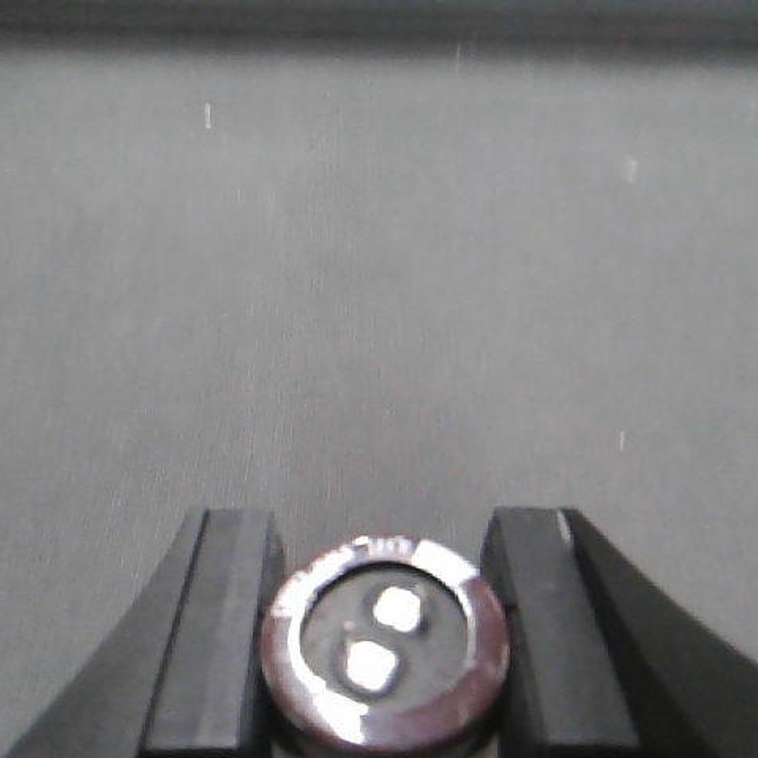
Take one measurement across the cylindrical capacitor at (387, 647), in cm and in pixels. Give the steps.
True span: about 2.6 cm
Edges: (261, 647), (507, 647)
Apparent span = 507 - 261 = 246 px
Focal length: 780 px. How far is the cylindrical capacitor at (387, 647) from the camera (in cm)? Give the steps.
Depth = focal length * true span / apparent span = 780 * 2.6 / 246 = 8.2 cm
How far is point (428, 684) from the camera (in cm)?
8.2
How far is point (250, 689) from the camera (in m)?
0.08
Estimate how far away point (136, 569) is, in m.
0.34
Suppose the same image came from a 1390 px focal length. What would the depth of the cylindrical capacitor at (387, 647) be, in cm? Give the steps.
Depth = focal length * true span / apparent span = 1390 * 2.6 / 246 = 14.7 cm
